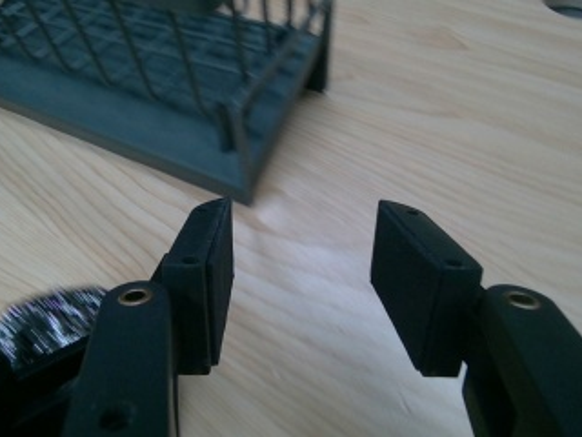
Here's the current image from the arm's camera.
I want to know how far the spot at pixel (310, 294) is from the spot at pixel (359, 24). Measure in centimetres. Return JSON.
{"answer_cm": 20.2}
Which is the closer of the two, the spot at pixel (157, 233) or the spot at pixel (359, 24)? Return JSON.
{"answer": "spot at pixel (157, 233)"}
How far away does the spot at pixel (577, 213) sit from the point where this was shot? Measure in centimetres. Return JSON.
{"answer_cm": 18.3}
